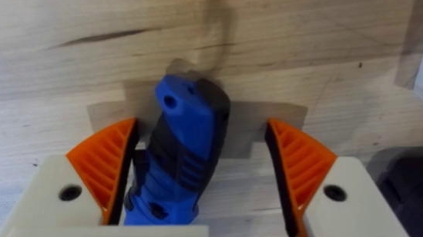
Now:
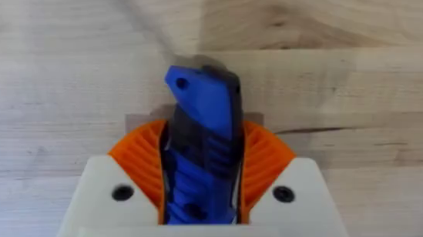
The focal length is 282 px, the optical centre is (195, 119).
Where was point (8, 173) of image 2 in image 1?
out of view
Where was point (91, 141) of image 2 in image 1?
out of view
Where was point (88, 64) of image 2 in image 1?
out of view
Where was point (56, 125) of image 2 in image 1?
out of view
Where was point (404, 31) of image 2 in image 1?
out of view
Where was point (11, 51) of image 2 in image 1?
out of view
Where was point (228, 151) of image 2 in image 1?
moved
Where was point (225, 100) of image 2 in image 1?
moved
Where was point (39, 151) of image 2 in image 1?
out of view
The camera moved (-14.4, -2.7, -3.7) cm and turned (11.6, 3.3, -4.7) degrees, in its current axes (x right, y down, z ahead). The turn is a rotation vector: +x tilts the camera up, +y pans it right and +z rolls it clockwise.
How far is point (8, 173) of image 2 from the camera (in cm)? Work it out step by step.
Match in image 1: out of view, so can't triangulate
Depth: about 21.5 cm
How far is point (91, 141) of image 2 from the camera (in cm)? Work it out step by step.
Match in image 1: out of view, so can't triangulate
Depth: about 20.6 cm
